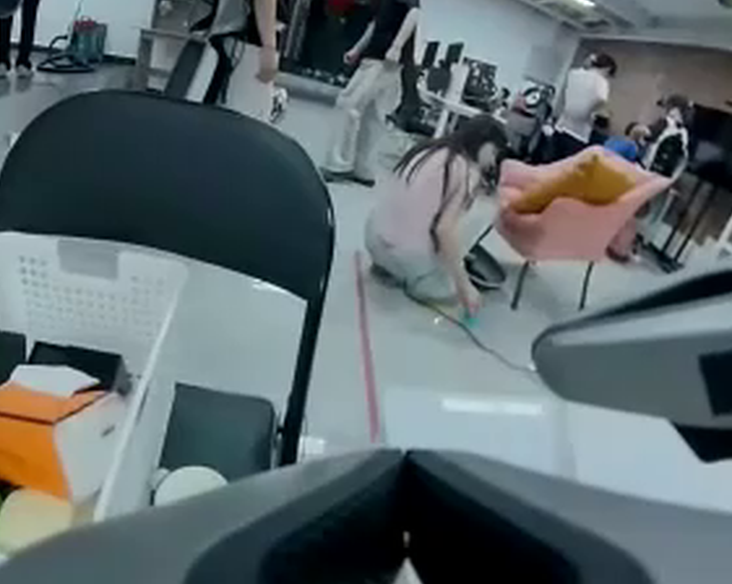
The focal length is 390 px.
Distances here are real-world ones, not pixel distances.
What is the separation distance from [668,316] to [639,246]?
184.20 inches

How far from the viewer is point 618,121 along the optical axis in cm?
446.6

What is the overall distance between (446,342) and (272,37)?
137.5cm

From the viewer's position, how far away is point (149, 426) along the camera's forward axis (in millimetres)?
363

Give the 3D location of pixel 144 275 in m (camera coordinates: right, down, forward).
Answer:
(-0.263, -0.017, 0.439)

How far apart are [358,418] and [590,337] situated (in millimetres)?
1062

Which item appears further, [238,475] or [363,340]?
[363,340]

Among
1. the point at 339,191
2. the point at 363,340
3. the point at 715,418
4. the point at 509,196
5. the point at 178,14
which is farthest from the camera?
the point at 178,14

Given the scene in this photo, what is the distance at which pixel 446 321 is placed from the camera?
5.330ft

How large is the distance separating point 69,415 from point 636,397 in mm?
364

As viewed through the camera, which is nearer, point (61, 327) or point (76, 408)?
point (76, 408)

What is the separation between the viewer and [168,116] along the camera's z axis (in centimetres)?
42.0

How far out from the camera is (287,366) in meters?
1.224

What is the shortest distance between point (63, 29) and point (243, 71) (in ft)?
11.142

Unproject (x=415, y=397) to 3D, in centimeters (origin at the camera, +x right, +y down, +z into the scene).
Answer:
(7.8, 17.2, 62.7)

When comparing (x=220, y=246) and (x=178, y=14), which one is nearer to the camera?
(x=220, y=246)

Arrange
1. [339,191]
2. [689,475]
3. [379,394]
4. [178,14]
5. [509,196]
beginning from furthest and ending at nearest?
1. [178,14]
2. [339,191]
3. [509,196]
4. [379,394]
5. [689,475]

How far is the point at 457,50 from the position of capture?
121.93 inches

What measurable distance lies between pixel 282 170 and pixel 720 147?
4264 mm

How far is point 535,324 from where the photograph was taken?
179.5 centimetres

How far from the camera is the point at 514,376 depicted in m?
1.431

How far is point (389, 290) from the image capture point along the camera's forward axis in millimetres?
1712

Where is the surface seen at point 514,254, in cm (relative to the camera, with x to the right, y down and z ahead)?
(98.2, -24.3, 248.1)
